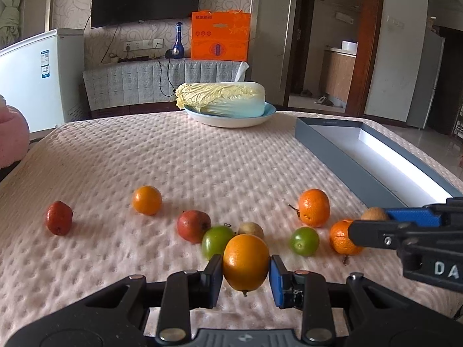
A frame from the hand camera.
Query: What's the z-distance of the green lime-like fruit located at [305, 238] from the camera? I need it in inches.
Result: Looking through the camera, the green lime-like fruit located at [305, 238] is about 8 inches away.
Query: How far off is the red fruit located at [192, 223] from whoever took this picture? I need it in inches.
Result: The red fruit located at [192, 223] has a depth from the camera of 8 inches.
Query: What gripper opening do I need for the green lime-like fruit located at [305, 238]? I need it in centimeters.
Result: The estimated width of the green lime-like fruit located at [305, 238] is 3 centimeters.
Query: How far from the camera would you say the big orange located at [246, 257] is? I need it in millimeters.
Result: In this image, the depth of the big orange located at [246, 257] is roughly 139 millimeters.
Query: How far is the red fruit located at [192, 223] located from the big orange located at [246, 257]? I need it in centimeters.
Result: Between the red fruit located at [192, 223] and the big orange located at [246, 257], the distance is 9 centimeters.
